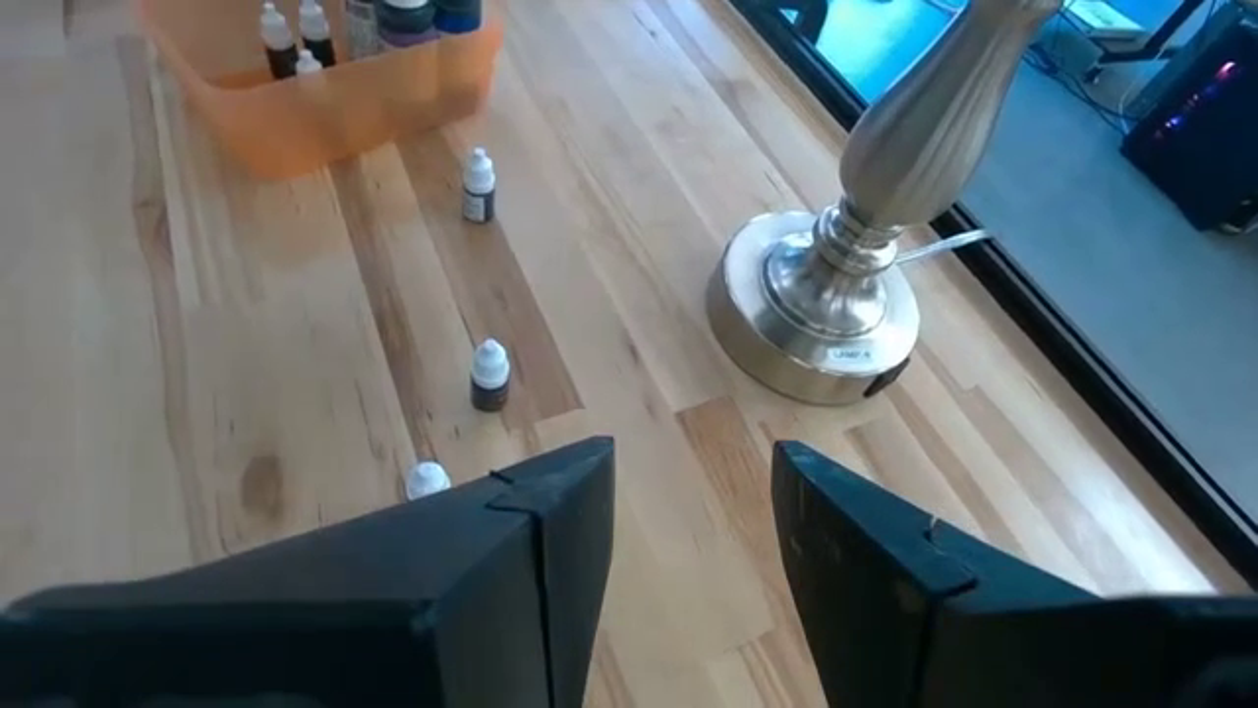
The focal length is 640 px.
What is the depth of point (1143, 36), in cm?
261.3
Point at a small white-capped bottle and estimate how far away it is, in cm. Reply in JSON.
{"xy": [278, 36], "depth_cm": 37.2}
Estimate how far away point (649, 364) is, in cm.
36.3
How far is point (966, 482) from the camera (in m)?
0.363
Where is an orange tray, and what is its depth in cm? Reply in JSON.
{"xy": [299, 120], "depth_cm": 36.1}
